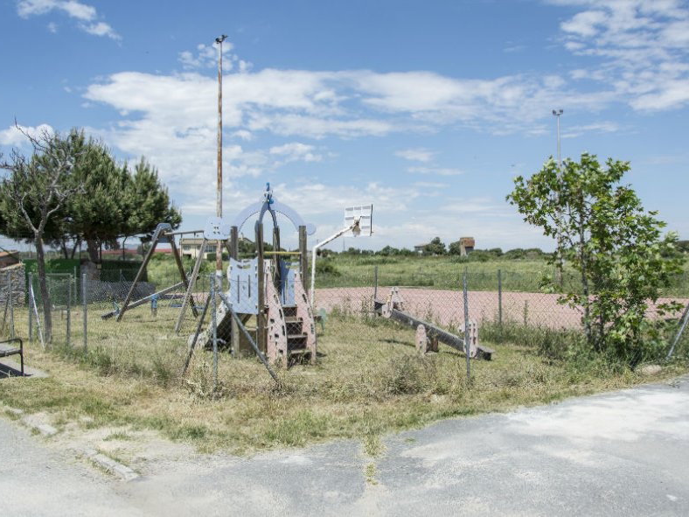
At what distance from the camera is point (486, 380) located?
8.68 metres

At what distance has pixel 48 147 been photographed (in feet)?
42.9

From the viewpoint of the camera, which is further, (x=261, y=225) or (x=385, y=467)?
(x=261, y=225)

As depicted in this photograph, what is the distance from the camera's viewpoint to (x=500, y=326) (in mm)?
13601

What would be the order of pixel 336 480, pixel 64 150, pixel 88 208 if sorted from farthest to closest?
1. pixel 88 208
2. pixel 64 150
3. pixel 336 480

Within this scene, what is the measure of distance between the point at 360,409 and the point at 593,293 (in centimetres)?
476

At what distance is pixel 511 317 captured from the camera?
15484mm

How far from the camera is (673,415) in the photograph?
280 inches

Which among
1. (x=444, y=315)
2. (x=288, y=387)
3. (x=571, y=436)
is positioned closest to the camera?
(x=571, y=436)

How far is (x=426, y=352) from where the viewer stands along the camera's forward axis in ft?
39.6

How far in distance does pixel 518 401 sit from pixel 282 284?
617 cm

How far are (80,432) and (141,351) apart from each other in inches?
198

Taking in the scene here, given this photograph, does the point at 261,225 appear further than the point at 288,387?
Yes

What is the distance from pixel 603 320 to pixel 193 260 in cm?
4565

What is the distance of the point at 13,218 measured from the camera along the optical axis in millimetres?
26919

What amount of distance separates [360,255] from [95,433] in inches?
2730

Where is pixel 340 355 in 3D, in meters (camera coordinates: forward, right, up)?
(11.90, -0.07, -1.76)

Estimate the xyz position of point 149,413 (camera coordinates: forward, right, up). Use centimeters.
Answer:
(754, -222, -176)

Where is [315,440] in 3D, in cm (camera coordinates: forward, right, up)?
(637, -28, -177)

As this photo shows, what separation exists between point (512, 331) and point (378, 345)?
109 inches

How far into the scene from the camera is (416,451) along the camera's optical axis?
19.5ft

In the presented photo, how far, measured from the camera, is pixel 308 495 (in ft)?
16.3
